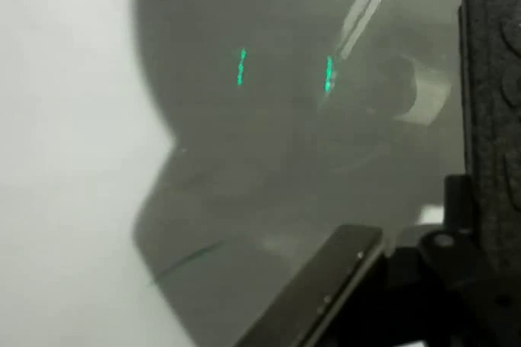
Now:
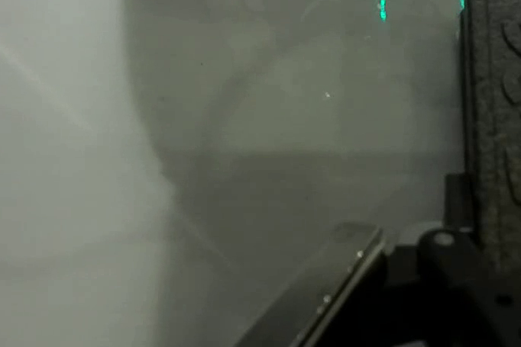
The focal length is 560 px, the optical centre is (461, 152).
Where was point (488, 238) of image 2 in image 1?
moved
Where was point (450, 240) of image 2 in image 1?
on the gripper
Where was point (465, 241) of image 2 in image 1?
on the gripper
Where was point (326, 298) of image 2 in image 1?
on the gripper
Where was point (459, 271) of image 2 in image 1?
on the gripper
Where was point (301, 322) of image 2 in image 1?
on the gripper
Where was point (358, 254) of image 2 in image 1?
on the gripper
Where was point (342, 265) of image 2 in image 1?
on the gripper
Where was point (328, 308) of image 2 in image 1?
on the gripper
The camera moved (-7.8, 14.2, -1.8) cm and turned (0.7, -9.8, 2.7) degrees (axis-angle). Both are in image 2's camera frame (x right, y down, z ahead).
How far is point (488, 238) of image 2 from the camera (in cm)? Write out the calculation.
In image 1: it moved, so can't triangulate
Depth by eye ≈ 13.9 cm
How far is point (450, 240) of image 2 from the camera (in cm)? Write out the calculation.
In image 1: it moves with the camera, so can't triangulate
Depth by eye ≈ 12.1 cm
